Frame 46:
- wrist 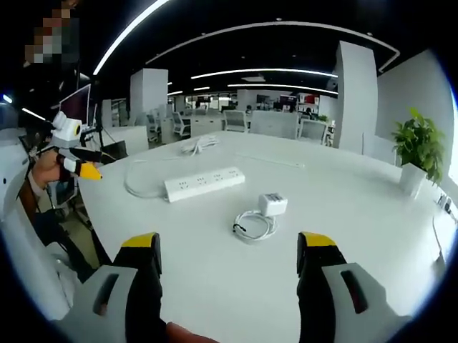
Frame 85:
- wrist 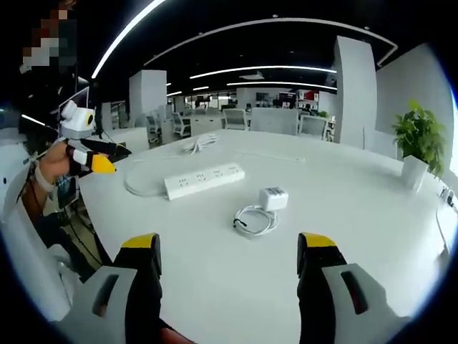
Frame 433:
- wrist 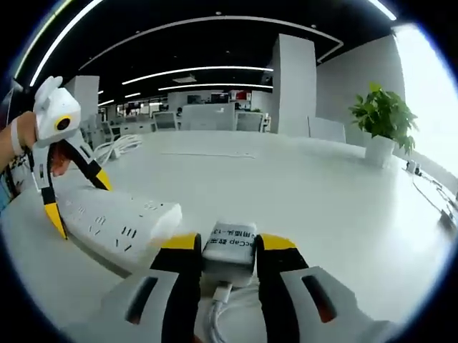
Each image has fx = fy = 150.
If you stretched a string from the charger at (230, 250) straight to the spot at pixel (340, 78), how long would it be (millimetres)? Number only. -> 3483
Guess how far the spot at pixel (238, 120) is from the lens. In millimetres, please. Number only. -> 2186
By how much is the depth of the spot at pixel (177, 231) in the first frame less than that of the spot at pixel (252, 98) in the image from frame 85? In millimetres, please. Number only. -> 4699
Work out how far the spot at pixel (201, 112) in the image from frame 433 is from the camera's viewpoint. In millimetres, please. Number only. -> 1208
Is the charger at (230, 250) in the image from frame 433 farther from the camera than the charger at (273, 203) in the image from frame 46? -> No.
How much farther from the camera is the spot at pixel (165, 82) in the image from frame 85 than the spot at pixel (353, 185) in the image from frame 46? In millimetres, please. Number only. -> 3866
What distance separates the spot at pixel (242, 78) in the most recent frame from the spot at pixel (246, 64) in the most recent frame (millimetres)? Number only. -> 827
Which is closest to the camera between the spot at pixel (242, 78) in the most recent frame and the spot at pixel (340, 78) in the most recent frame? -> spot at pixel (340, 78) in the most recent frame
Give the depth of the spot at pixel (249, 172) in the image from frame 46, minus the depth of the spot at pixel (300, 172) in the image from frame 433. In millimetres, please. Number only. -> 151
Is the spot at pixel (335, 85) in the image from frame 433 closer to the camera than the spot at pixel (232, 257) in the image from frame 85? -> No.
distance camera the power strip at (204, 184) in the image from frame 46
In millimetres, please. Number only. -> 354
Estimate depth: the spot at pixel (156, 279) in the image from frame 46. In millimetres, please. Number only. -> 64
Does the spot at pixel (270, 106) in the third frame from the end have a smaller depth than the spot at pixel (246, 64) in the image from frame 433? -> No.
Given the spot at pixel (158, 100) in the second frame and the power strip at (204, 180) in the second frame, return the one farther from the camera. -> spot at pixel (158, 100) in the second frame
